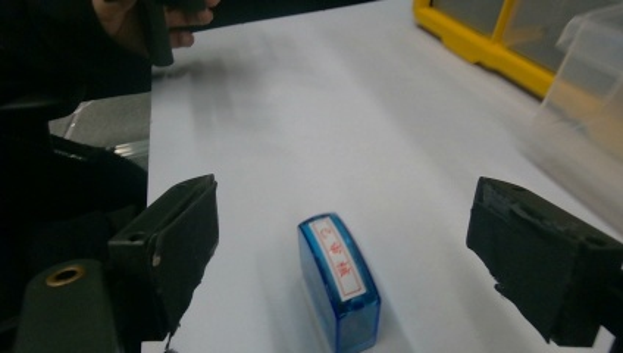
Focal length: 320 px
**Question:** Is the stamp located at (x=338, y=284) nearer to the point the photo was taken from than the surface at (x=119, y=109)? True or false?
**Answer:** true

